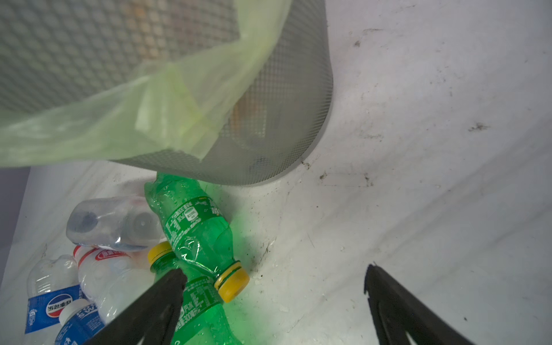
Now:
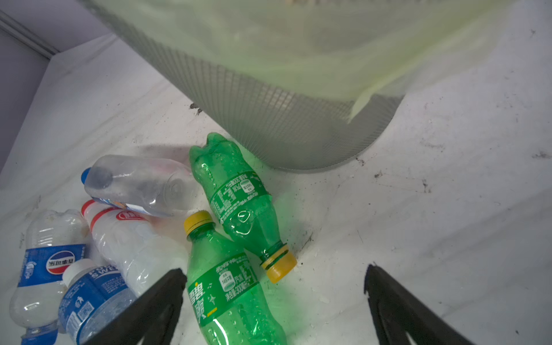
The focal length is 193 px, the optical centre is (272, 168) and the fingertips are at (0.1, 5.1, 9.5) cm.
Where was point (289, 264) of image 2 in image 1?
[238, 281]
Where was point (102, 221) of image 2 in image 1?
[85, 263]
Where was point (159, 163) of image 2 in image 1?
[124, 200]
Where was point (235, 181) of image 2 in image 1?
[180, 211]
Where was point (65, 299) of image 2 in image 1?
[56, 341]
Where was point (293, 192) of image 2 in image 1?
[249, 206]
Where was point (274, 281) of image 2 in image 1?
[227, 299]
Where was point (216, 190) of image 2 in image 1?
[164, 222]
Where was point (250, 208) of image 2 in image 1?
[194, 235]
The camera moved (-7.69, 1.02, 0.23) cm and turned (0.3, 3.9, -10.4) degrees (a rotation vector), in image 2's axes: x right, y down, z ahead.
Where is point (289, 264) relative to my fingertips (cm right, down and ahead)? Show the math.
Same point in image 1: (238, 281)
Lens distortion: small
Corrected for the turn = (238, 281) rotated by (-0.3, -3.9, 10.4) degrees = (204, 275)
Shift in x = 204 - 289 = -85 px
Pixels from centre = 204 - 272 = -68 px
Depth = (focal length · move right - pixels from centre · move ahead) / shift = (193 · (-7.69) - (-68) · 0.23) / (-85) = (-1484.17 - (-15.64)) / (-85) = -1468.53 / (-85) = 17.3 cm
Right of the camera ≈ 1.5 cm
Down from the camera ≈ 8.0 cm
From the fingertips = (right, down, depth) - fingertips = (1.5, 8.0, 17.3) - (0.1, 5.1, 9.5) = (1.4, 2.9, 7.8) cm
Between the fingers? no
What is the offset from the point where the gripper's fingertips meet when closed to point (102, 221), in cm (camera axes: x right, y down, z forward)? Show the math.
Same point in image 1: (85, 263)
Lens distortion: small
Corrected for the turn = (85, 263) rotated by (-0.3, -3.9, 10.4) degrees = (41, 232)
Shift in x = 41 - 102 = -61 px
Pixels from centre = 41 - 272 = -231 px
Depth = (focal length · move right - pixels from centre · move ahead) / shift = (193 · (-7.69) - (-231) · 0.23) / (-61) = (-1484.17 - (-53.13)) / (-61) = -1431.04 / (-61) = 23.5 cm
Right of the camera ≈ -20.7 cm
Down from the camera ≈ 6.0 cm
From the fingertips = (right, down, depth) - fingertips = (-20.7, 6.0, 23.5) - (0.1, 5.1, 9.5) = (-20.8, 0.9, 14.0) cm
Between the fingers? no
